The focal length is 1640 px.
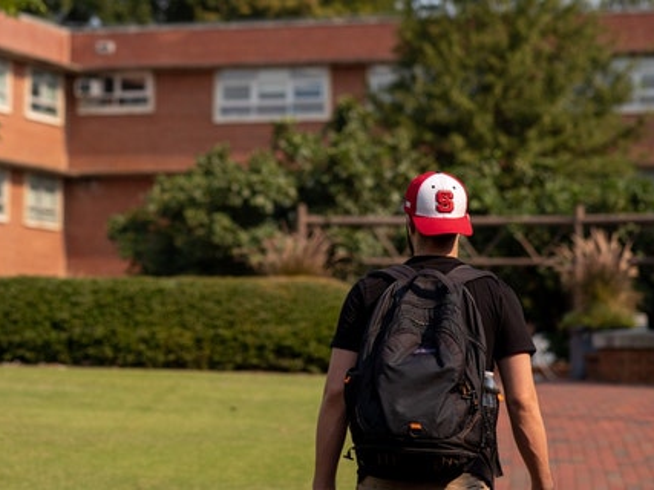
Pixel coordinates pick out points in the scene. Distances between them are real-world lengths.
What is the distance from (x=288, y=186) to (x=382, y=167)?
7.93 ft

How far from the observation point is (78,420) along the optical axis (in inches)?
562

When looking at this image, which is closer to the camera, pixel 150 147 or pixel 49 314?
pixel 49 314

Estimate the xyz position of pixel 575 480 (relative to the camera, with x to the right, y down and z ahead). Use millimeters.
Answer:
(1608, 1524, 10654)

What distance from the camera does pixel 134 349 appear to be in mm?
22541

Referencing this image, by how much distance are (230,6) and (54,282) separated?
34914mm

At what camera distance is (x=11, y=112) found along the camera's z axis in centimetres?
4265

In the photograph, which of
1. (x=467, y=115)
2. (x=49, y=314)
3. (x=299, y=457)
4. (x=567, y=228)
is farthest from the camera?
(x=467, y=115)

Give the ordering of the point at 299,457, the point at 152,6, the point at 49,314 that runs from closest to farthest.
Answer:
1. the point at 299,457
2. the point at 49,314
3. the point at 152,6

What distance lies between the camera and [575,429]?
45.7 feet

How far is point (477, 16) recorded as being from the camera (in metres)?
39.2

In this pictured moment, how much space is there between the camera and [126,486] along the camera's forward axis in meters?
10.2

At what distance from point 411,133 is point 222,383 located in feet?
66.3

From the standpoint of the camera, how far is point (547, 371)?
87.7 feet

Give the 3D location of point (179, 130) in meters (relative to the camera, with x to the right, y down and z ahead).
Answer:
(-4.04, -3.14, 44.87)

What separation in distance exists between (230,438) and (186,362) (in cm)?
937

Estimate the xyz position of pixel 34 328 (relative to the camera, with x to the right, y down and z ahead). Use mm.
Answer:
(-4056, 1158, 22578)

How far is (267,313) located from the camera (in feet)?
73.6

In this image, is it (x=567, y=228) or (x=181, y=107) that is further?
(x=181, y=107)

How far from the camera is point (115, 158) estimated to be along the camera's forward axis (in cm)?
4503

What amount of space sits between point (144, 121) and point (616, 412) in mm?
30655

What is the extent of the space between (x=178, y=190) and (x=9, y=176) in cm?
1188
